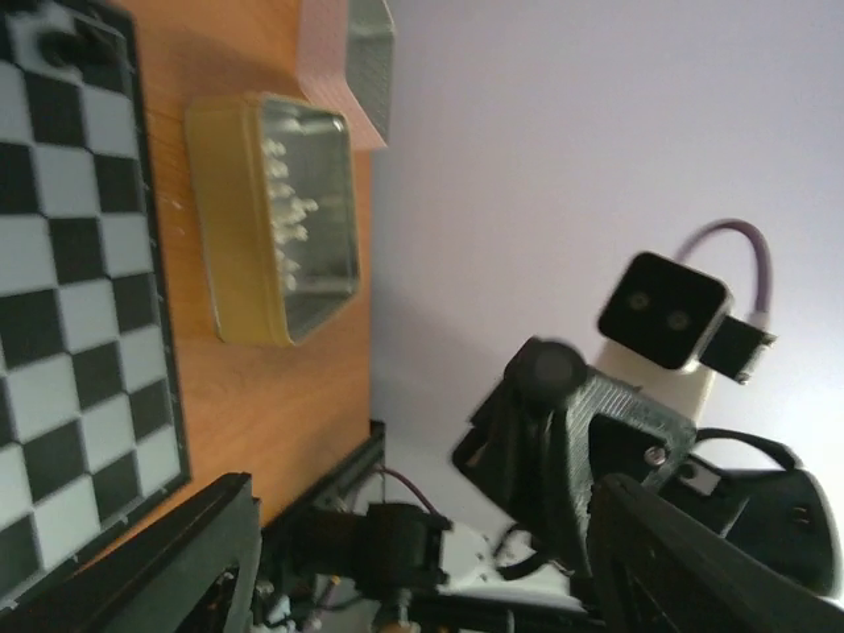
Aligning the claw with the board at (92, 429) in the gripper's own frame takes 168 mm to the left and 89 mm down.
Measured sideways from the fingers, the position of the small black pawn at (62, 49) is 165 mm to the left.
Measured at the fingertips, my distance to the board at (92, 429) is 235 mm.
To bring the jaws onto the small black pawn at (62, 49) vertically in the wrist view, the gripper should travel 85 mm up.
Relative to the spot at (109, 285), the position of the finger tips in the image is lower.
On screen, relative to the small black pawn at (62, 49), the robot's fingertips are lower.
